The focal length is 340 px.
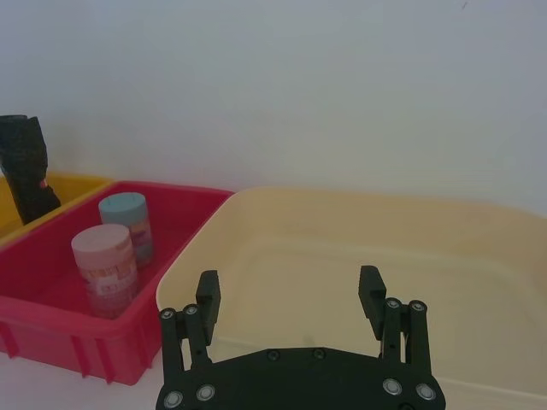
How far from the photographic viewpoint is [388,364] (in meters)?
0.11

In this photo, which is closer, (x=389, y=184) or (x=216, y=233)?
(x=216, y=233)

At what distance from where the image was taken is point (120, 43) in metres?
0.41

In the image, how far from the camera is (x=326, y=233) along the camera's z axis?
432mm

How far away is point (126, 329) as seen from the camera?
0.23 metres

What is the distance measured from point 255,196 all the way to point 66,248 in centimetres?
22.2

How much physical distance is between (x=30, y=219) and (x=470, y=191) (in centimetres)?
53.3

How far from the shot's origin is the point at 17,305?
24.1 centimetres

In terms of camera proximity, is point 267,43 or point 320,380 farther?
point 267,43

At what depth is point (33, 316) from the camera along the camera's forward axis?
23.3 centimetres

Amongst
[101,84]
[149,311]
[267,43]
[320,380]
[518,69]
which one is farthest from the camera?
[101,84]

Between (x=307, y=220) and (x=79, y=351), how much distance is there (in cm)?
27.6

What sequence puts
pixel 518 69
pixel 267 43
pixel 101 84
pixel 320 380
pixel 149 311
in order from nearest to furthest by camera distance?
pixel 320 380, pixel 149 311, pixel 518 69, pixel 267 43, pixel 101 84

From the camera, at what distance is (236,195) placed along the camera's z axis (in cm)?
40.3

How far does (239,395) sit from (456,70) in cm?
35.6

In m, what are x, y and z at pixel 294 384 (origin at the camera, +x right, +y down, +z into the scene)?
(0.006, 0.054, 0.101)

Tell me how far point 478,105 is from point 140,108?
401 mm

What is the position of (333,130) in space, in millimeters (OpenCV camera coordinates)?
(69, -88, 395)

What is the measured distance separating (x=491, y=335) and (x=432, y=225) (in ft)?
0.44

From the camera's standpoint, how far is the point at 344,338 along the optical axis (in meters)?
0.31

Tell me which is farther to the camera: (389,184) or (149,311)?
(389,184)

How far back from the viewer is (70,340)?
0.24m

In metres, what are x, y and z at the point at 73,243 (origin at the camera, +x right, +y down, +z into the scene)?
(-0.174, 0.034, 0.289)
